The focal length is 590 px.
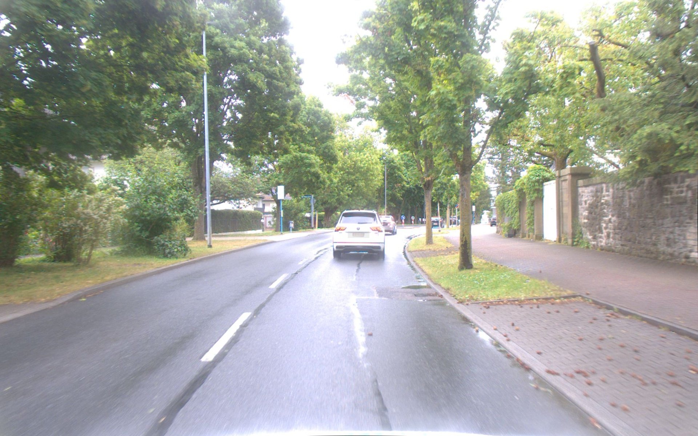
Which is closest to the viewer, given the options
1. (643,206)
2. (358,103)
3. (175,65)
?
(175,65)

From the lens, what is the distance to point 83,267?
1481 centimetres

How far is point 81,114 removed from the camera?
12059mm

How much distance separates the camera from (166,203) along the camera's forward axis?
63.3 feet

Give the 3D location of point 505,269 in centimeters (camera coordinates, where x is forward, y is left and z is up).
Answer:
(1389, -358, -124)

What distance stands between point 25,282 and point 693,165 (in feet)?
45.0

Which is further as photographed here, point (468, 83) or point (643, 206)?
point (643, 206)

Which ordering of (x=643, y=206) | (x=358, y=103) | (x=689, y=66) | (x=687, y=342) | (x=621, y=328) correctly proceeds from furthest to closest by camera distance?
(x=358, y=103), (x=643, y=206), (x=689, y=66), (x=621, y=328), (x=687, y=342)

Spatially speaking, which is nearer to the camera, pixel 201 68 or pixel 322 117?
pixel 201 68

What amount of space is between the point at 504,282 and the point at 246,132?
61.9ft

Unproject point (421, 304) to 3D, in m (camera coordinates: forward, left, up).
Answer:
(10.63, -1.21, -1.55)

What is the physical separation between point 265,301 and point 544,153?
2370 centimetres

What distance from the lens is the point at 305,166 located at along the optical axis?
45.2 meters

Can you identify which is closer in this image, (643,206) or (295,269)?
(643,206)

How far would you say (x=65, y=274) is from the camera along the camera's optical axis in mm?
13815

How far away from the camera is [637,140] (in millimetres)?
11846

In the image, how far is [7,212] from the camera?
1385 cm

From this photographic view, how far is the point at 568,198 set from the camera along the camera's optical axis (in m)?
19.9

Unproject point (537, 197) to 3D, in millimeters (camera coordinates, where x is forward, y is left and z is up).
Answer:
(23782, -7426, 676)

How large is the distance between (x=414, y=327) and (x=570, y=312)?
2358 mm

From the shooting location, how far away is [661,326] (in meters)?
7.21

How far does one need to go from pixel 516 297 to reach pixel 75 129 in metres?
9.47

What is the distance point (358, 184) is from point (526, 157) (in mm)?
46881
